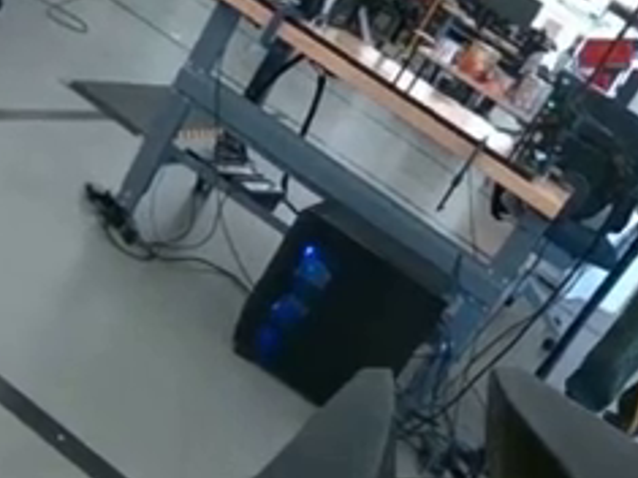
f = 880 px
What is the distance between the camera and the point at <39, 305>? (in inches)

83.6

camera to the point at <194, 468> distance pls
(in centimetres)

189.0

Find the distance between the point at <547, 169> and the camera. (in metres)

2.565

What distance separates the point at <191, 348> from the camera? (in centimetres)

230.8

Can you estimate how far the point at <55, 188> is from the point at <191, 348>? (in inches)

29.1

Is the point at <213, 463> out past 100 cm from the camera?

Yep

